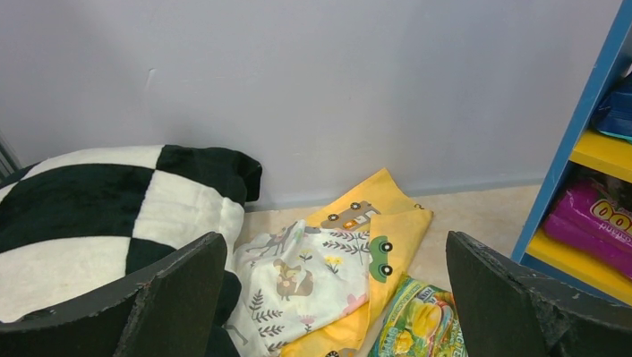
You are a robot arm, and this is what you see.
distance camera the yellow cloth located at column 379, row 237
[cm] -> Estimated at 61.6 cm.
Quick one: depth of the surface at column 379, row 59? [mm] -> 592 mm from the camera.
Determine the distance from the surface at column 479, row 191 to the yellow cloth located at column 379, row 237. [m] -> approx 0.246 m
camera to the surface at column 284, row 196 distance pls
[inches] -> About 28.7 in from the camera.
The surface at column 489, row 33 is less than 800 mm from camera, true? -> Yes.
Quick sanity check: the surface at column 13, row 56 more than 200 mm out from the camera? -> Yes.
